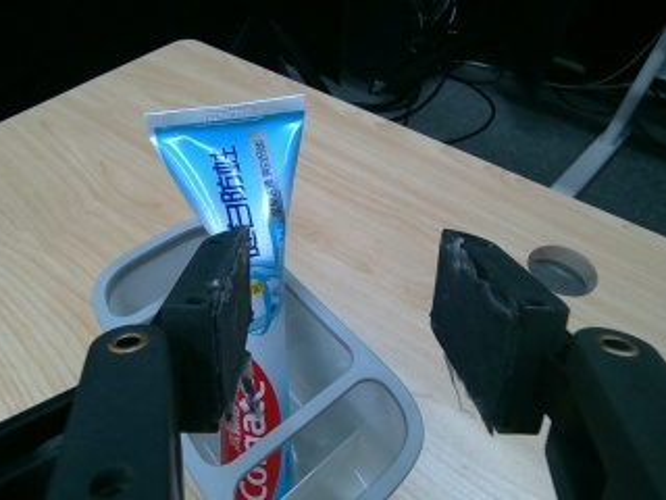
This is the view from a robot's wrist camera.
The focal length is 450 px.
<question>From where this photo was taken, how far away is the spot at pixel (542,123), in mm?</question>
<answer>1631 millimeters</answer>
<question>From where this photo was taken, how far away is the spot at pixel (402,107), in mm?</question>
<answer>1690 millimeters</answer>
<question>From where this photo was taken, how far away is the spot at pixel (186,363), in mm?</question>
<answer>73 millimeters</answer>
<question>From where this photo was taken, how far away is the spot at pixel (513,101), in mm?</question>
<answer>1731 millimeters</answer>
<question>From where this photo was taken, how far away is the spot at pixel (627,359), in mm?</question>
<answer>67 millimeters</answer>
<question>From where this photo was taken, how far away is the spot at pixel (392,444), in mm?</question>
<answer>170 millimeters</answer>
